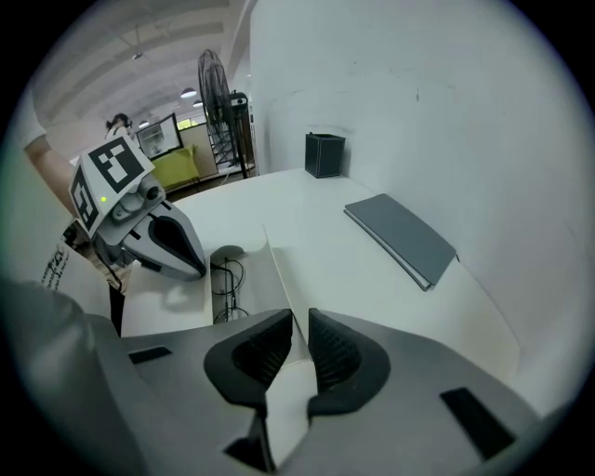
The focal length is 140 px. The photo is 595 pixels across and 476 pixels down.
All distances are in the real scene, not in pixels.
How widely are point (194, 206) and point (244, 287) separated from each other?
0.29 metres

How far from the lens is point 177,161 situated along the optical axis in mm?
1666

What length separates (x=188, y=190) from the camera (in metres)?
2.09

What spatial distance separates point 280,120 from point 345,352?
1.03 meters

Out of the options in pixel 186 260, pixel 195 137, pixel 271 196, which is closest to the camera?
pixel 186 260

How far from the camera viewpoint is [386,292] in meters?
0.17

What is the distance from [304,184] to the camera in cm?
38.7

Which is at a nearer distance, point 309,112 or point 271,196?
point 271,196

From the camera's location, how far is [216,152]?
2.27 metres

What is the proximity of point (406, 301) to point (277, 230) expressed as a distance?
0.793 ft

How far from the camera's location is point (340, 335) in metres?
0.07

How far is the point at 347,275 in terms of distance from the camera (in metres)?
0.20

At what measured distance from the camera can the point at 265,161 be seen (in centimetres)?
128.8

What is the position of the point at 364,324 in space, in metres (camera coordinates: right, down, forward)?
(0.041, 0.054, 0.075)

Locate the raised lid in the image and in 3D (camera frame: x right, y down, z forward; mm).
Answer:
(277, 269), at (-30, 44, 199)

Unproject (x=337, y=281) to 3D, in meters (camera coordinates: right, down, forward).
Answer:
(0.054, 0.060, 0.190)

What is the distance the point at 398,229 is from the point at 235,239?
31.0 centimetres

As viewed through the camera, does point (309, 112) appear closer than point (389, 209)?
No
